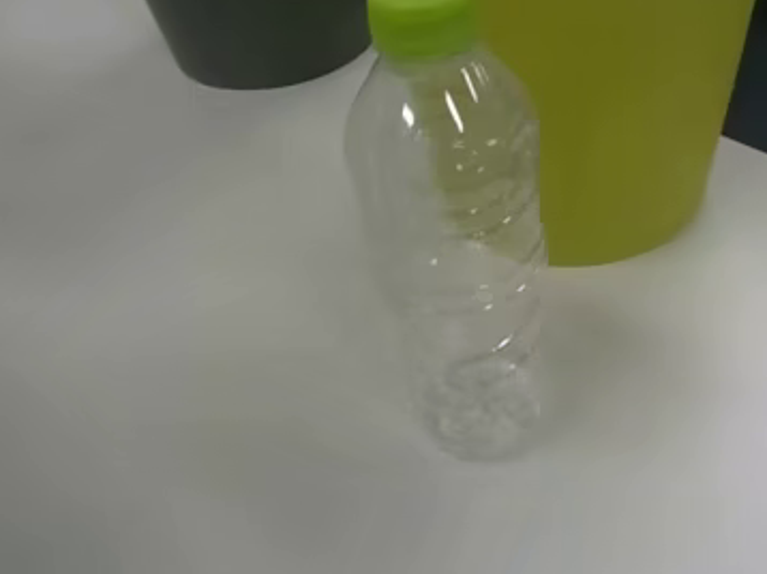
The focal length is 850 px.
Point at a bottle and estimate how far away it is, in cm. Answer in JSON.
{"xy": [442, 157], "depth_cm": 25.5}
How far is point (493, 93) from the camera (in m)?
0.254
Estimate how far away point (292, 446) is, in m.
0.394
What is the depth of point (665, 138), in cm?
39.3
